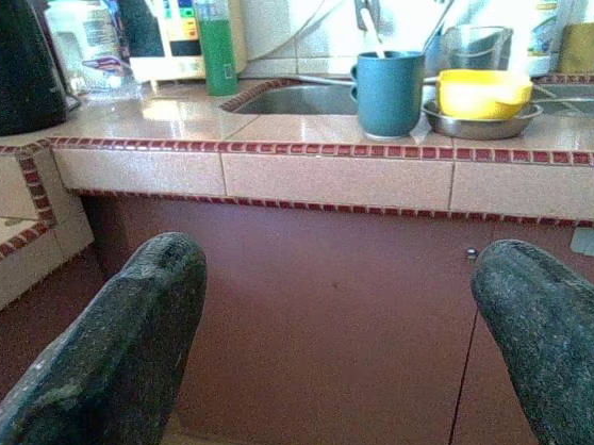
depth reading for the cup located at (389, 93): 19.0 inches
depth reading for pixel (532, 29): 30.5 inches
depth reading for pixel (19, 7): 24.6 inches
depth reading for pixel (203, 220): 26.0 inches
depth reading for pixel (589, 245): 20.1 inches
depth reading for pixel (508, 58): 32.4 inches
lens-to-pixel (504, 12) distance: 33.6 inches
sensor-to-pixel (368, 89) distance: 19.4 inches
